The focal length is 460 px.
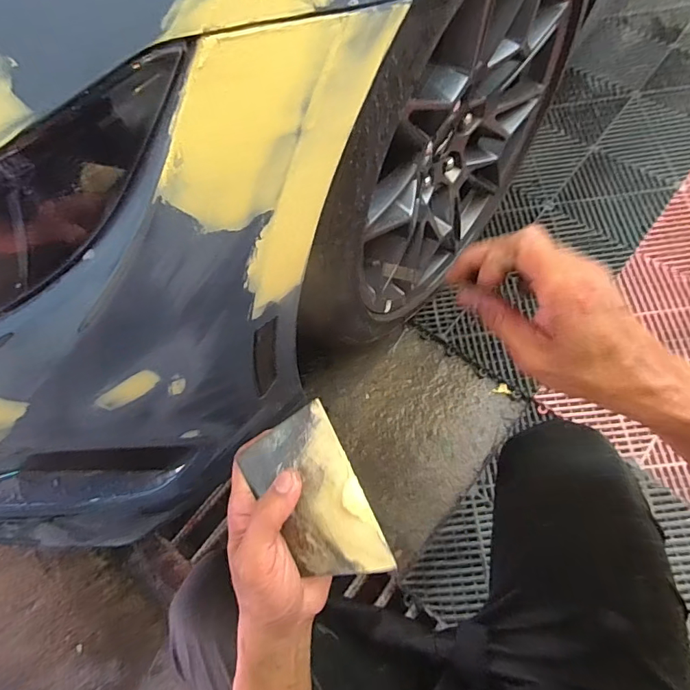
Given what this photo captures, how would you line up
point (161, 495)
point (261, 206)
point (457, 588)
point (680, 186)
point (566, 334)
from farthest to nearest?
point (680, 186) → point (457, 588) → point (161, 495) → point (261, 206) → point (566, 334)

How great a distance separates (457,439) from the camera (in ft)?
2.807

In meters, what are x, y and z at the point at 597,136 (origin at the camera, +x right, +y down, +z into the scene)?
(0.588, -0.485, 1.066)

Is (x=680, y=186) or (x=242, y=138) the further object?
(x=680, y=186)

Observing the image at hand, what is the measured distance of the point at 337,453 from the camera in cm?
31.2

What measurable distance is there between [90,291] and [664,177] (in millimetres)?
1167

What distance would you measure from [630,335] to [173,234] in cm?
29.4

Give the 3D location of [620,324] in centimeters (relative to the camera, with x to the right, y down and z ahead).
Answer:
(16.9, -1.3, 28.1)

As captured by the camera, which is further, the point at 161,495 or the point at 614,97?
the point at 614,97

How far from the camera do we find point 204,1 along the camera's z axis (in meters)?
0.227

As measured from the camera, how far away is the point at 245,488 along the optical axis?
0.344 metres

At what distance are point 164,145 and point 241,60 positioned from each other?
0.211 feet

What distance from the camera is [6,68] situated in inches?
7.69

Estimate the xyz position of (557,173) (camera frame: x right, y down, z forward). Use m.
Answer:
(0.480, -0.388, 1.033)

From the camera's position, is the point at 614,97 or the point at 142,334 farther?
the point at 614,97

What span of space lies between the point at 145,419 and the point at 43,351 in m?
0.131

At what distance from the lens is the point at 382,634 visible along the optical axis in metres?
0.525

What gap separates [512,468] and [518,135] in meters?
0.630

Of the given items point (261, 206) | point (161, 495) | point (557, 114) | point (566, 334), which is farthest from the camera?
point (557, 114)

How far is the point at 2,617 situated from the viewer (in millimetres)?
834

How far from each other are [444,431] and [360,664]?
426 millimetres

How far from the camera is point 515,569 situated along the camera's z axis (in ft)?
1.492

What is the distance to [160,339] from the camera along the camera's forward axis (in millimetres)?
347
